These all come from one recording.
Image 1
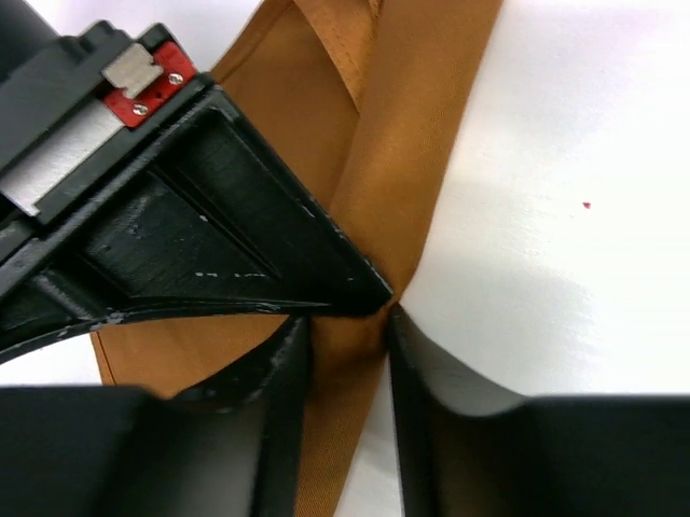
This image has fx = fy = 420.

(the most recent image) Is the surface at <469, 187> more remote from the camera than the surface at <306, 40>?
No
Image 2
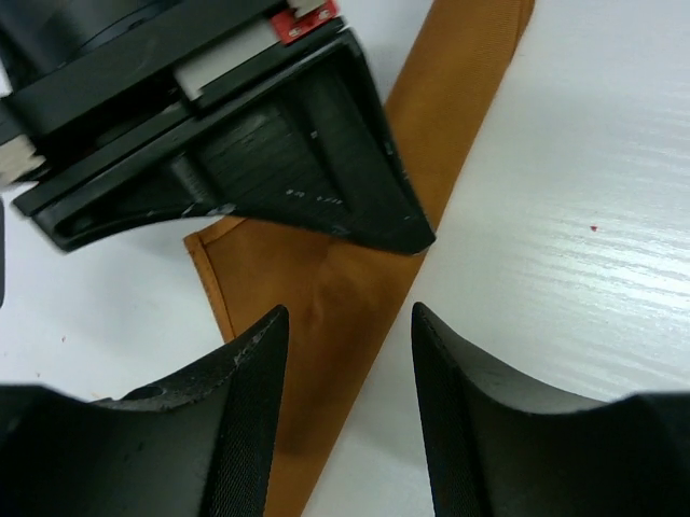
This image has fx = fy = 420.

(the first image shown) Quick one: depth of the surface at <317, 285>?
13.4 cm
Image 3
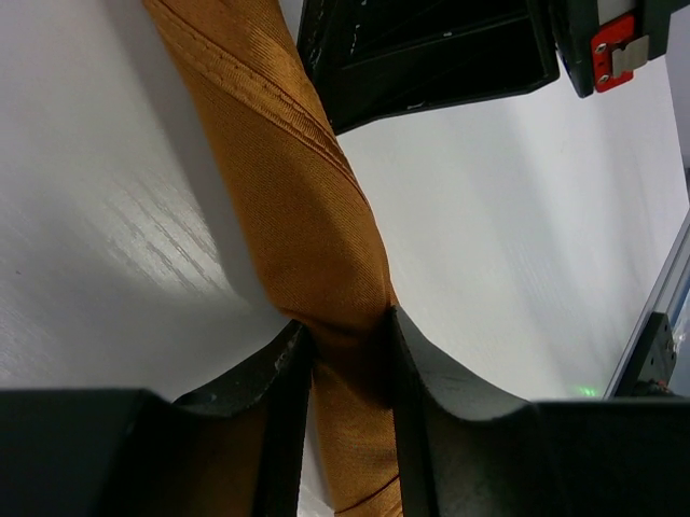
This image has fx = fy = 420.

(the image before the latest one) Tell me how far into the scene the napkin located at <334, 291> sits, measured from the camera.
18.2 cm
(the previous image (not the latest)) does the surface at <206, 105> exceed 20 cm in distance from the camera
No
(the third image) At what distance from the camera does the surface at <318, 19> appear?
10.6 cm
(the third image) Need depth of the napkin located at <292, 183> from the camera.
11.8 cm
